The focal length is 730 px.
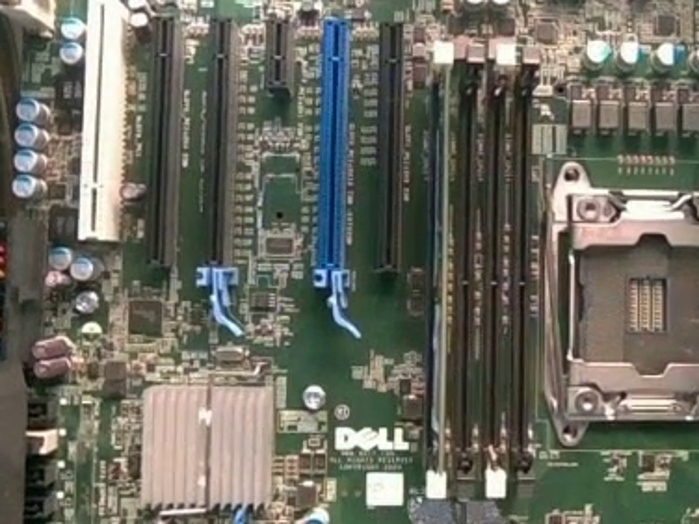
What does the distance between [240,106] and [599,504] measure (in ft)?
0.648

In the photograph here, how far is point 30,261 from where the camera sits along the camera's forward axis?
0.265 meters

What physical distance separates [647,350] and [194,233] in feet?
0.563

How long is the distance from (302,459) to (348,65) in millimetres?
144

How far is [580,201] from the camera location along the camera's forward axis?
0.259 metres

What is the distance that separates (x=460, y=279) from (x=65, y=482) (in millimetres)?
160

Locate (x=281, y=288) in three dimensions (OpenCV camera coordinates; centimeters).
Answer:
(-2.4, 1.0, 27.2)

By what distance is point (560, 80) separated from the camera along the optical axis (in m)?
0.267

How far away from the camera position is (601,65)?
26.5 cm

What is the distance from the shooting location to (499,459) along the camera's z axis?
25.8 centimetres

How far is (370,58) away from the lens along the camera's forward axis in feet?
0.892

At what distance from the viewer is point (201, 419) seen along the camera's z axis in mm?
263

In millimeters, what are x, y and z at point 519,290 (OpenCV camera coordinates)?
(62, 11, 264)

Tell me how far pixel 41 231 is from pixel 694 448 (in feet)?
0.820

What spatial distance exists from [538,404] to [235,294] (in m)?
0.118

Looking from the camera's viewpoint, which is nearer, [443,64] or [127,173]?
[443,64]

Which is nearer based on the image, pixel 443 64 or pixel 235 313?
pixel 443 64

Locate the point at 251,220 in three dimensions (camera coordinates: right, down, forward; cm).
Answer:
(-3.5, -1.5, 27.3)

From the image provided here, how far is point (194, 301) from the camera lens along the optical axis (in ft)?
0.899

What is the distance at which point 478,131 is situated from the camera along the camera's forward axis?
0.875 ft
